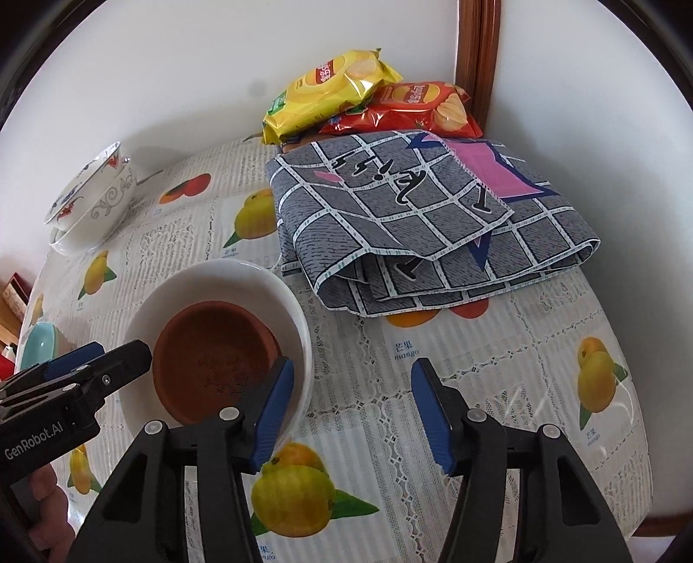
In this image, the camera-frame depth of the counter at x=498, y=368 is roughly 15.8 centimeters.
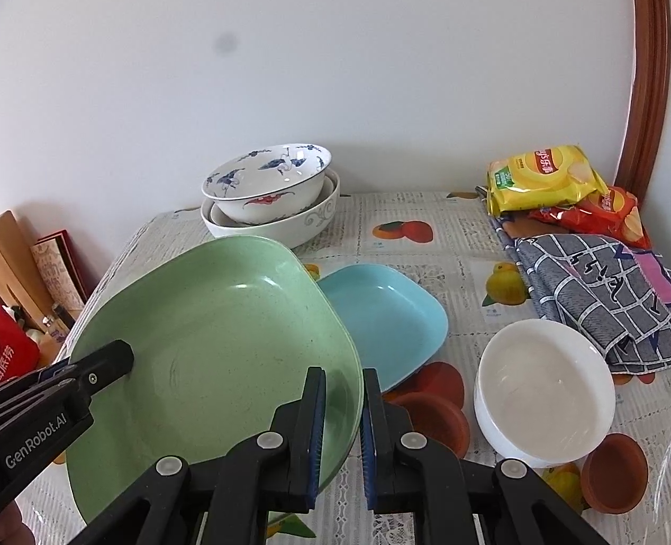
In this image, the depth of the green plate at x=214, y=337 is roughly 15.7 centimeters.
